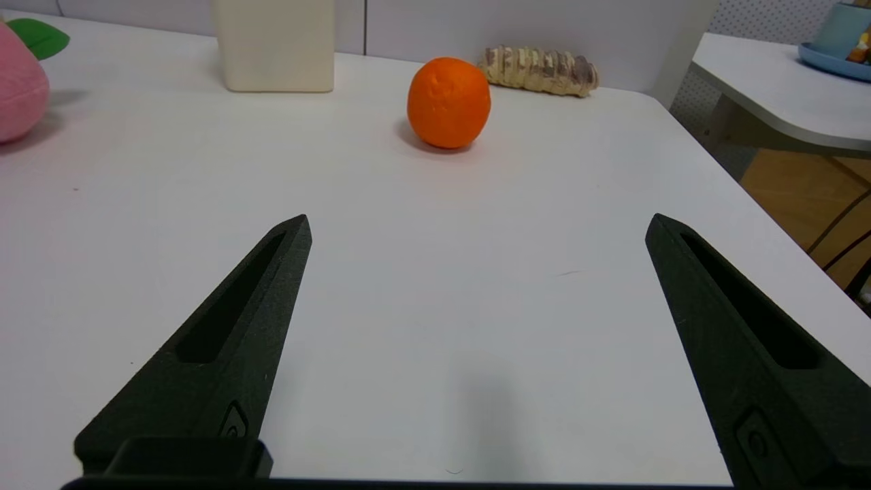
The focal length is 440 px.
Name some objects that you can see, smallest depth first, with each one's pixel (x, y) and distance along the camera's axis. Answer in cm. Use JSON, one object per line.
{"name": "orange fruit", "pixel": [448, 105], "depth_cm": 36.7}
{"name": "beige plastic container", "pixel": [265, 45], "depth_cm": 43.4}
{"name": "brown striped cylindrical object", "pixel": [534, 69], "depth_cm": 54.2}
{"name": "blue plate", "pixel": [823, 61], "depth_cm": 83.2}

